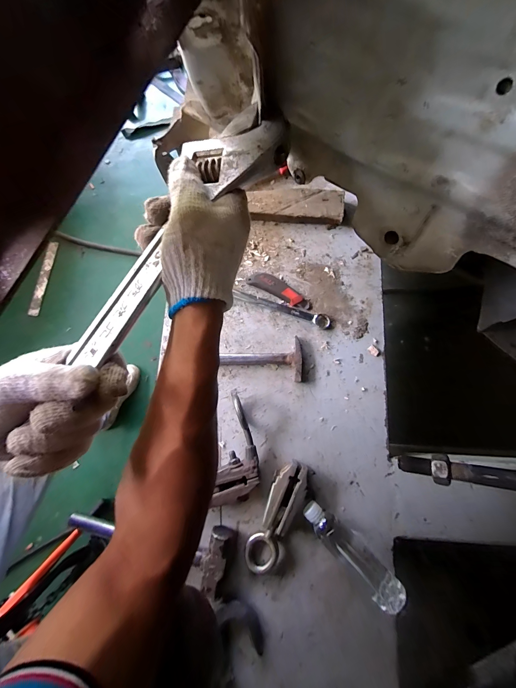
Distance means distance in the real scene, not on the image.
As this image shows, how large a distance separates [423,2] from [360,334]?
51.0cm

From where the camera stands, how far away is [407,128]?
210mm

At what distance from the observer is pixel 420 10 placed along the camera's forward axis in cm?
15.6

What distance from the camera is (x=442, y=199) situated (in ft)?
0.729

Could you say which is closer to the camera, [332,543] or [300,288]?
[332,543]

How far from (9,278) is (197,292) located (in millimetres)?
119

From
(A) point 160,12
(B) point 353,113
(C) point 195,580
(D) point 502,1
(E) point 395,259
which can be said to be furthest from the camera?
(C) point 195,580

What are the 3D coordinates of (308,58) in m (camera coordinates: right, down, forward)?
(0.039, -0.220, 0.214)

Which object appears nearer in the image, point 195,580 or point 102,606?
point 102,606

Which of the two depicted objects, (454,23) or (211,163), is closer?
(454,23)

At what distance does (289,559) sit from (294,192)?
0.769 m

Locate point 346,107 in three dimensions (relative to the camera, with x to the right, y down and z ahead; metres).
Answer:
(0.072, -0.193, 0.226)

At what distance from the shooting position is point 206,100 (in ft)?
0.994

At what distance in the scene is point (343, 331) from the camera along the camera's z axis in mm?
619

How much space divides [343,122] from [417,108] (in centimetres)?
6.0

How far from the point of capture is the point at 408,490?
0.565 m

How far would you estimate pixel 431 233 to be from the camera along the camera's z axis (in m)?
0.241

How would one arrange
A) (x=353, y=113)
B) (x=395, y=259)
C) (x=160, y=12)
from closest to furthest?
(x=160, y=12)
(x=353, y=113)
(x=395, y=259)

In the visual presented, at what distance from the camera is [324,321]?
2.025 feet

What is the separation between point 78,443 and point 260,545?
1.480 ft

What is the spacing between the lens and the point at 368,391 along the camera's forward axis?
59.2 centimetres

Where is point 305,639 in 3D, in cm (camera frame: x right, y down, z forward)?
(8.2, 51.1, 48.0)

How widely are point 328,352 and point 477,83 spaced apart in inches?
18.63
